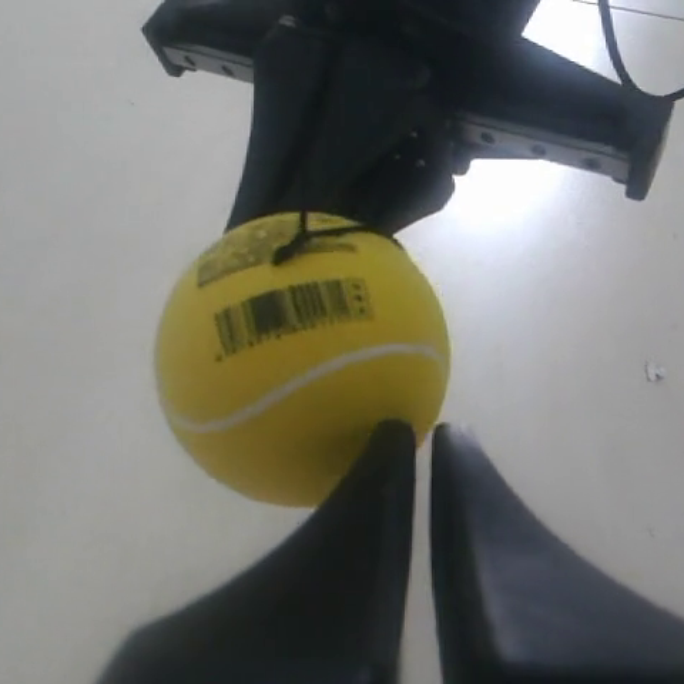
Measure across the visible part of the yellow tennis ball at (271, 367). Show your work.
True size ≈ 5.1 cm
Endpoints: (173, 428), (422, 276)
Size in pixels = √((422 − 173)² + (428 − 276)²) = 292 px
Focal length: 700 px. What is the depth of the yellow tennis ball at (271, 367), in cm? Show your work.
Depth = focal length × true size / size in pixels = 700 × 5.1 / 292 = 12.2 cm
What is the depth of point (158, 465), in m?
0.227
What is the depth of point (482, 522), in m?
0.083
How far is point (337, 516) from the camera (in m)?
0.083
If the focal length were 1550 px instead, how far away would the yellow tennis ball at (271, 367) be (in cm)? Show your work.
Depth = focal length × true size / size in pixels = 1550 × 5.1 / 292 = 27.1 cm
